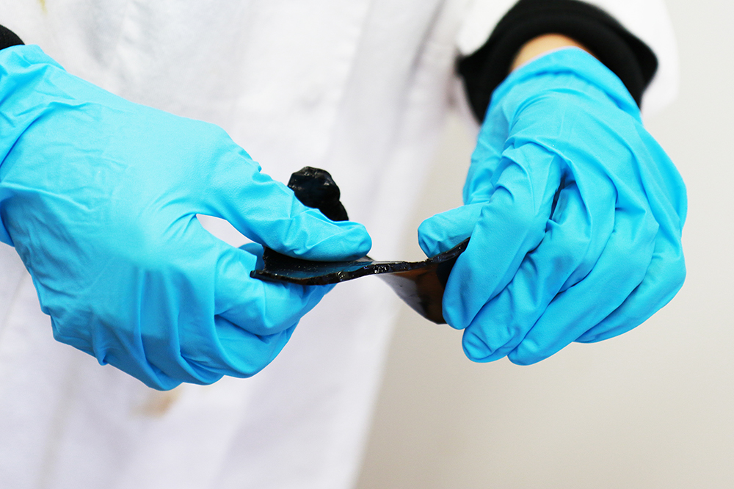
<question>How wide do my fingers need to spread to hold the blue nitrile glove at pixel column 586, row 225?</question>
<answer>10.3 centimeters.</answer>
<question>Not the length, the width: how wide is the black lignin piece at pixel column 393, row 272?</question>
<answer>4.2 centimeters.</answer>
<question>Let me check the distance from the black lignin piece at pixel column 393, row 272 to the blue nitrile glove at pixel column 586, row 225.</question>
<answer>9.2 centimeters.</answer>
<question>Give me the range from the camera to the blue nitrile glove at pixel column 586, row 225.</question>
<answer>33.2 centimeters.</answer>
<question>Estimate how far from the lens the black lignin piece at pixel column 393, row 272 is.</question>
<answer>31.3 centimeters.</answer>
